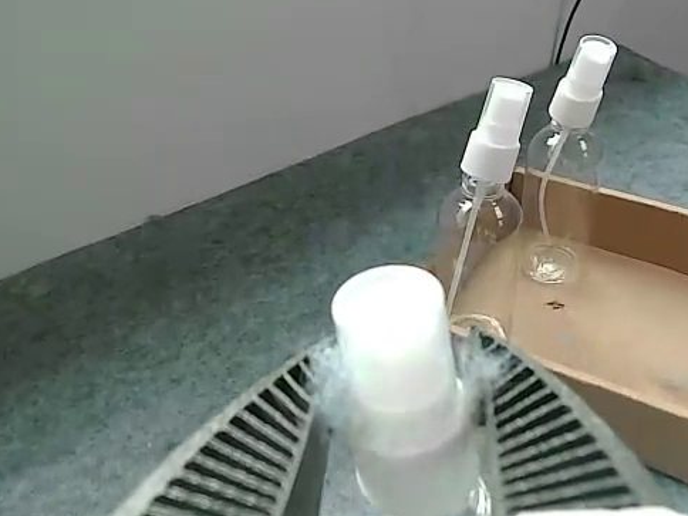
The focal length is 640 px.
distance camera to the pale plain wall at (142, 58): 40.9 cm
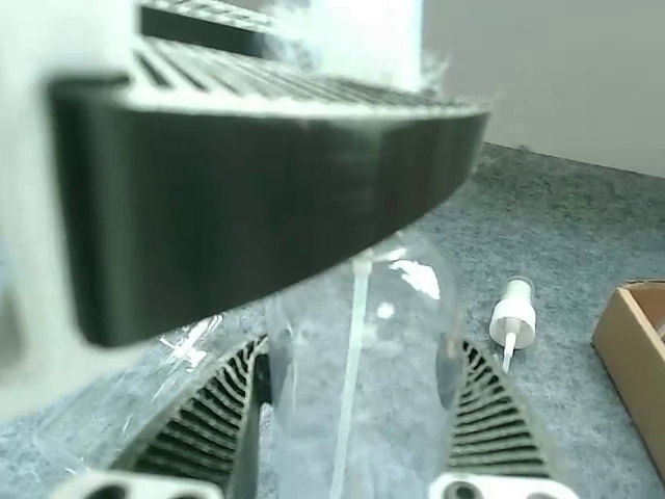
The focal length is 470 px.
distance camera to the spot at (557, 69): 38.5 cm
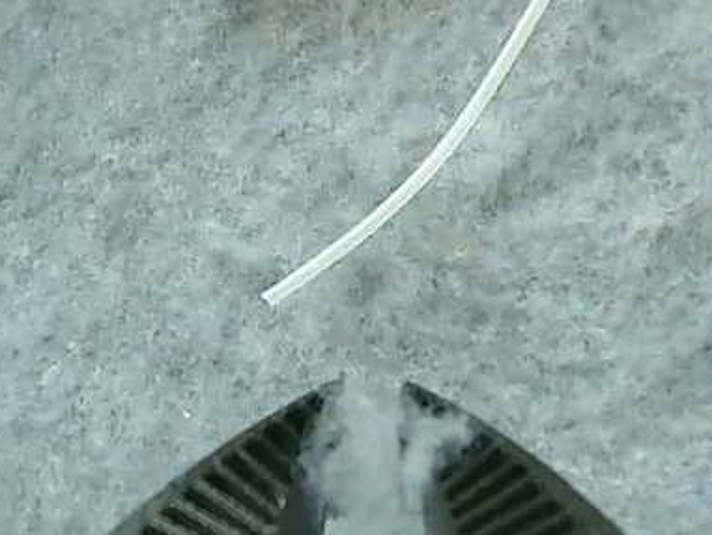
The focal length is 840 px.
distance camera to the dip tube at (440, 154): 17.1 cm
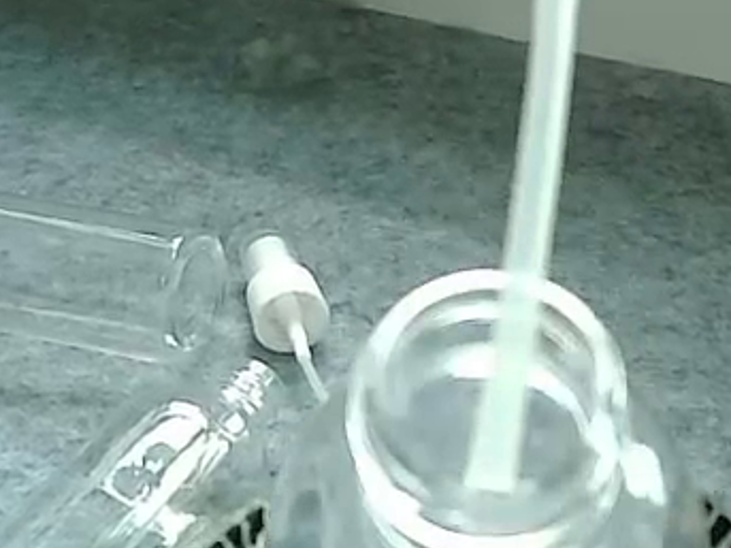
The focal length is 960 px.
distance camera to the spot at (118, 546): 24.5 cm
